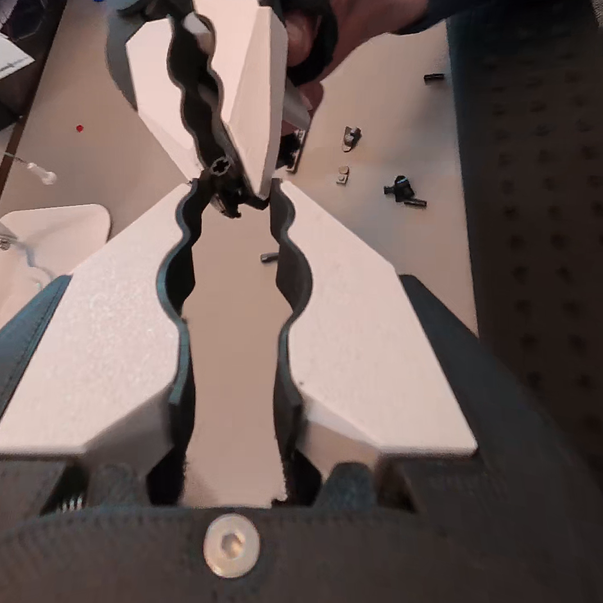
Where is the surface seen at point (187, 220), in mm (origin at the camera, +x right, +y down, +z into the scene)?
(-30, -22, 111)

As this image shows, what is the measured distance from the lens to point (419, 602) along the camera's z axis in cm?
5.3

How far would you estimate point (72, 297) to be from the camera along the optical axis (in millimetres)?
83

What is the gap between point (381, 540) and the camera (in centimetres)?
5.6

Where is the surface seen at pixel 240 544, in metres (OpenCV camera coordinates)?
(-0.008, 0.027, 0.056)

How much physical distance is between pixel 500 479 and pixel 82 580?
0.170 ft

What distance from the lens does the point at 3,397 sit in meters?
0.067

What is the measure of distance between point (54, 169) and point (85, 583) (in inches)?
21.02

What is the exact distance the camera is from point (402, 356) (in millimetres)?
82

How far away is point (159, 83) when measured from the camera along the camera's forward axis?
0.506ft

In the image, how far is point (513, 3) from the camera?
0.352 metres

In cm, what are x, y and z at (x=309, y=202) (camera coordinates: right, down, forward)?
(0.1, -2.7, 11.8)

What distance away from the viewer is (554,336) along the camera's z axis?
0.298 metres

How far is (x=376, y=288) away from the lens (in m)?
0.094
